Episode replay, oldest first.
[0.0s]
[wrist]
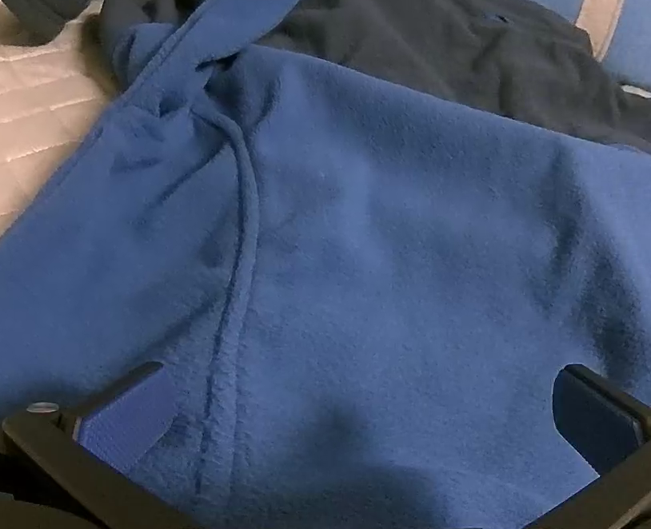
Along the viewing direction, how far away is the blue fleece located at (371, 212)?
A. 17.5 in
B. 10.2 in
B
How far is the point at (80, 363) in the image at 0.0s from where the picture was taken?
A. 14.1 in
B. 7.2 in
B
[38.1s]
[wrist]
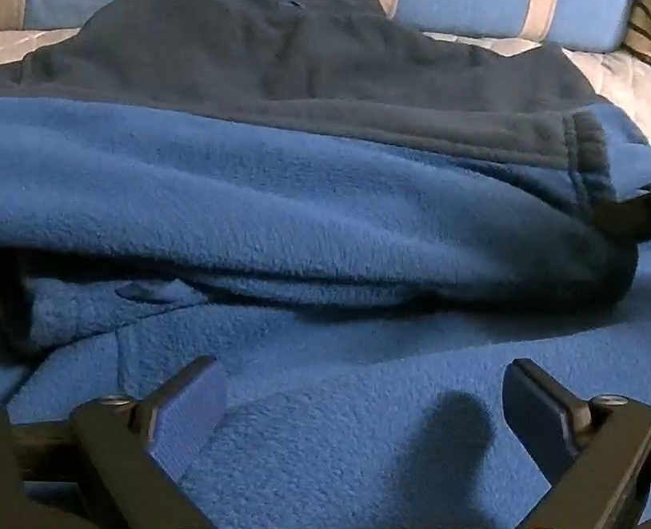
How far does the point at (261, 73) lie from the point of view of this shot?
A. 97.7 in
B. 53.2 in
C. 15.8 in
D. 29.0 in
C
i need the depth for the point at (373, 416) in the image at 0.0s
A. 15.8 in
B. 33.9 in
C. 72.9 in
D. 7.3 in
D
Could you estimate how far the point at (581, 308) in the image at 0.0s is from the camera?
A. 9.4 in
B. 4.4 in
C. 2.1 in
A
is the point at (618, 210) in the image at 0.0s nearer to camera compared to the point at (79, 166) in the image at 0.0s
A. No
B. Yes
A
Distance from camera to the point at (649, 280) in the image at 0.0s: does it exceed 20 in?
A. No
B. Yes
A
